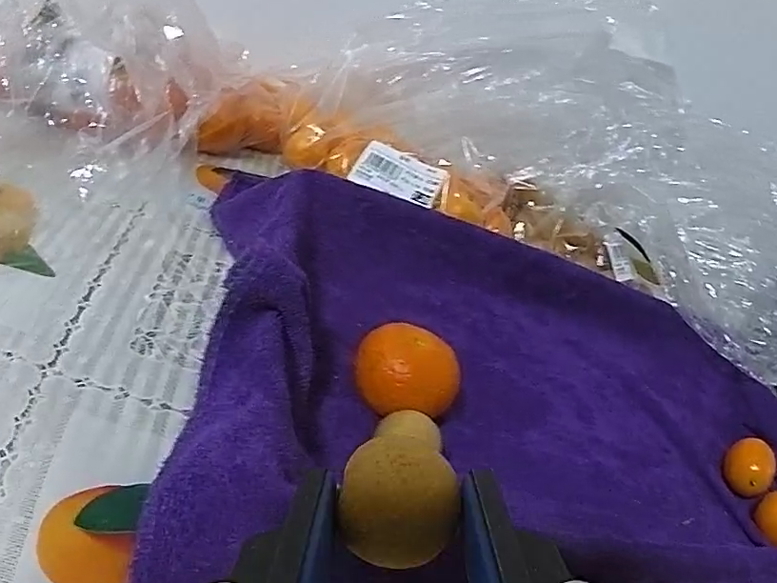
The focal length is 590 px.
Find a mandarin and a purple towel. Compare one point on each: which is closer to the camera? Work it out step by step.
Mandarin: pixel (409, 371), depth ≈ 21.3 cm
Purple towel: pixel (558, 362), depth ≈ 31.6 cm
Compare the depths: 21.3 < 31.6
Answer: mandarin
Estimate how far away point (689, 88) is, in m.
0.447
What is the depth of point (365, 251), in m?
0.304
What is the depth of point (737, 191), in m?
0.363
